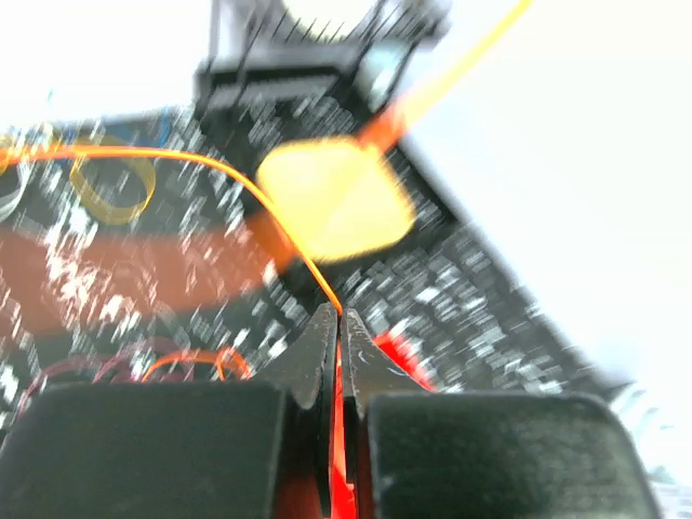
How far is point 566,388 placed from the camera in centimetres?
62.8

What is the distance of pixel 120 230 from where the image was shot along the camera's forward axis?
0.552 metres

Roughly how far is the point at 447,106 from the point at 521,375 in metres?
0.491

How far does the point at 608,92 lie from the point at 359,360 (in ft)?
2.115

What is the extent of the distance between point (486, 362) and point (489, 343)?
1.35 inches

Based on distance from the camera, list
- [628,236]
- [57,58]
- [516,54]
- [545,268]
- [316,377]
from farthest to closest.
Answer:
[545,268]
[516,54]
[628,236]
[57,58]
[316,377]

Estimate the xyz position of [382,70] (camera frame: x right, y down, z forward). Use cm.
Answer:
(6.3, -35.0, 76.2)

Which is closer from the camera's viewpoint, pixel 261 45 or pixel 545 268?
pixel 261 45

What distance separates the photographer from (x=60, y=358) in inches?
17.73

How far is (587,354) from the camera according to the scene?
2.249 ft

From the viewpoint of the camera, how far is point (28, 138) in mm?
584

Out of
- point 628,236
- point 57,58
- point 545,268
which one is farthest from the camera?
point 545,268

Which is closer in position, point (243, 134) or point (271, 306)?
point (271, 306)

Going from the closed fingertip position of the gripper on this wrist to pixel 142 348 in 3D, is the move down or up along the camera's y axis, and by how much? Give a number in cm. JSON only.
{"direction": "down", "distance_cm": 7.9}

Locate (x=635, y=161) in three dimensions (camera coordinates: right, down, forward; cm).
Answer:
(39.5, -14.0, 57.2)

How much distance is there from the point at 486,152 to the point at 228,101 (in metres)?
0.462

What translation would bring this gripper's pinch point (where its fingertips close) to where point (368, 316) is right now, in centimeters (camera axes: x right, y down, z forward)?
(3.1, 5.5, 44.3)

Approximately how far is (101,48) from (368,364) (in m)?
0.654

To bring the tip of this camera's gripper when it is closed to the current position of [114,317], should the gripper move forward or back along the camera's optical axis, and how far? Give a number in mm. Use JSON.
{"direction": "forward", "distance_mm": 341}

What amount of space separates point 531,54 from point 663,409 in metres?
0.729

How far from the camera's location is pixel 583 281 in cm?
68.1

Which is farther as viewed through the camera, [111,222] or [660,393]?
[660,393]

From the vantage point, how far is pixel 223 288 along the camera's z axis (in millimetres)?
551

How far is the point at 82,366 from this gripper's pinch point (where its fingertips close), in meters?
0.427

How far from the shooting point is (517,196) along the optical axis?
0.727 metres

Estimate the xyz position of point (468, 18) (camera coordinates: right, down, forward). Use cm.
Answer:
(20.1, -40.6, 69.3)

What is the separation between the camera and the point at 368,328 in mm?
575
